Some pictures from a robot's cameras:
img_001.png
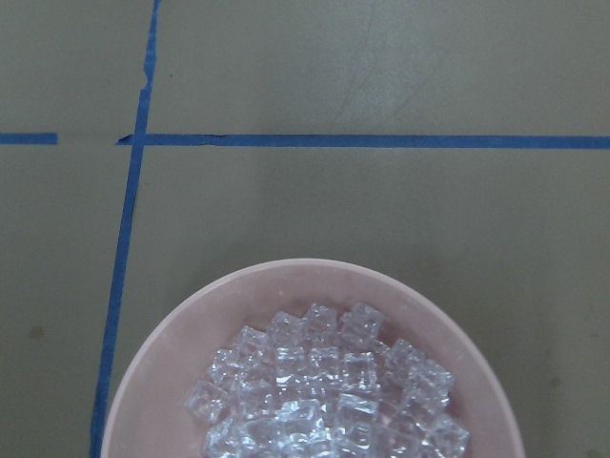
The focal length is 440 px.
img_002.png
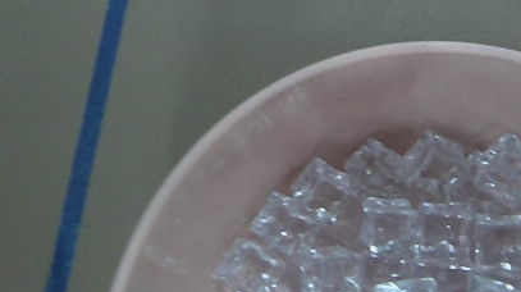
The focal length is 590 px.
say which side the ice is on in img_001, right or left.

left

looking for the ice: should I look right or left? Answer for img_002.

right

